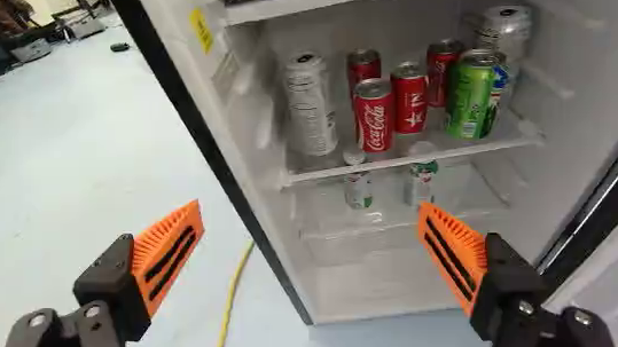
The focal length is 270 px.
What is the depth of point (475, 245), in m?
0.133
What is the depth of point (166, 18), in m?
0.196
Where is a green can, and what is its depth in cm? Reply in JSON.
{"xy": [474, 76], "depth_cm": 34.8}
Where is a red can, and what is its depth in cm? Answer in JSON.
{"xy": [407, 78], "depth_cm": 39.0}
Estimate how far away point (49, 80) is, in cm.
248.1
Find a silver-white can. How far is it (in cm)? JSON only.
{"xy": [305, 70], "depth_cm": 35.5}
